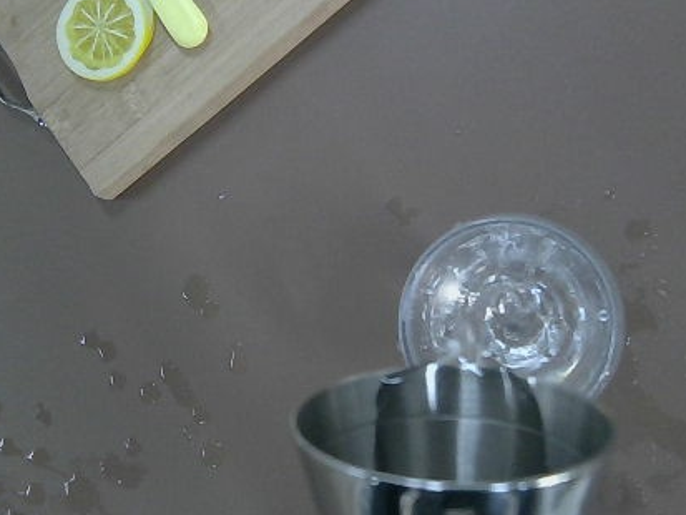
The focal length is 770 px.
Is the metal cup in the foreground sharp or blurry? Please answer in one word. Blurry
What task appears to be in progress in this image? Pouring liquid into a clear vessel
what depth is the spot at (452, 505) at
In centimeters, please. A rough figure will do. 19 centimeters
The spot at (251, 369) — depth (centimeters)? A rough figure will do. 45 centimeters
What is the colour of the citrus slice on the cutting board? The citrus slice is yellow.
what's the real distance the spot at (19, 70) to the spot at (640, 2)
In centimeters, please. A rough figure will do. 36 centimeters
